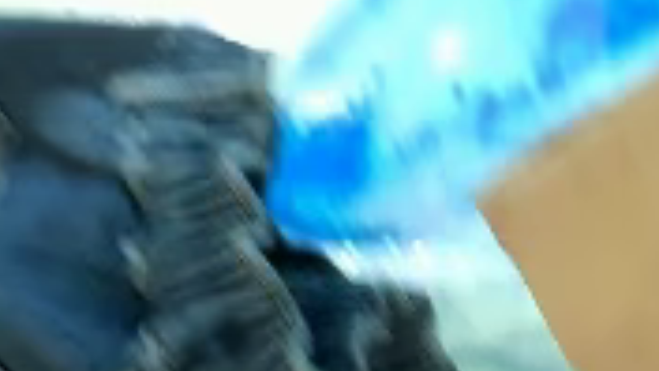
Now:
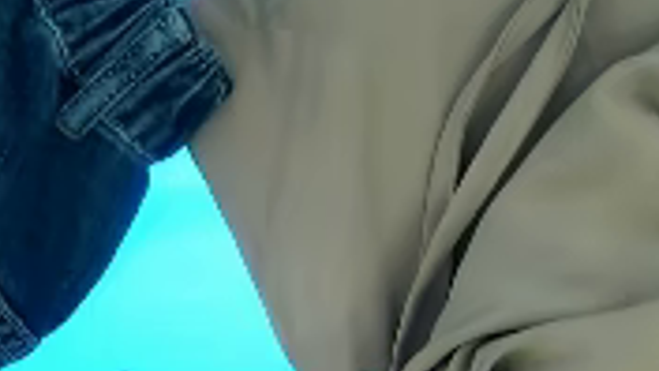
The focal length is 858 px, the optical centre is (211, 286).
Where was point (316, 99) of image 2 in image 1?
out of view
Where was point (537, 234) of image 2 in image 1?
out of view
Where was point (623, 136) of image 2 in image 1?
out of view
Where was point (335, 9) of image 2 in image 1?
out of view
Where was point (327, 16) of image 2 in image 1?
out of view
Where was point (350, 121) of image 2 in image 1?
out of view
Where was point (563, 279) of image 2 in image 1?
out of view
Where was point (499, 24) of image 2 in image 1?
out of view
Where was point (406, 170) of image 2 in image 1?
out of view
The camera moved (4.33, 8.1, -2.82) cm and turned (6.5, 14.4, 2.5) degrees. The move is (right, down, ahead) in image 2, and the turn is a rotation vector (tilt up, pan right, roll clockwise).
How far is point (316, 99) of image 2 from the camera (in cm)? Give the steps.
In image 1: out of view, so can't triangulate
Depth by eye ≈ 28.4 cm
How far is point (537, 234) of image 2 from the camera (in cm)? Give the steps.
In image 1: out of view, so can't triangulate
Depth by eye ≈ 24.2 cm
